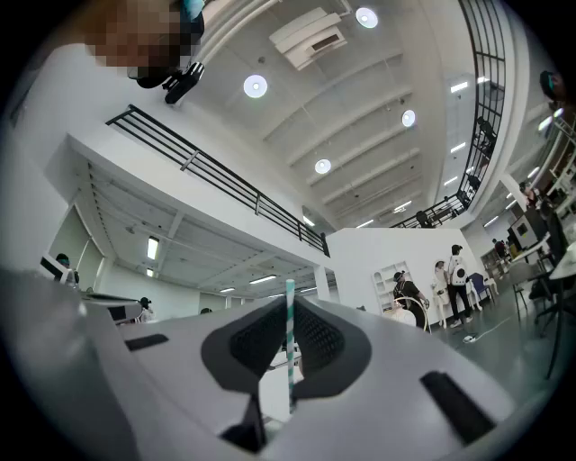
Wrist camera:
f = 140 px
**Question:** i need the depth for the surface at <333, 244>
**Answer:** That's 496.4 cm.

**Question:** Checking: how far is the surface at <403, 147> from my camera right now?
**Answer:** About 490.5 cm from the camera.

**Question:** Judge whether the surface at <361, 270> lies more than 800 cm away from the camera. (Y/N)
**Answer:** N.

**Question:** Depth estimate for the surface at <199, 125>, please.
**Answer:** 256.5 cm.

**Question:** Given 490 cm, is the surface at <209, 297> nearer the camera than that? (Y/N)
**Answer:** N.

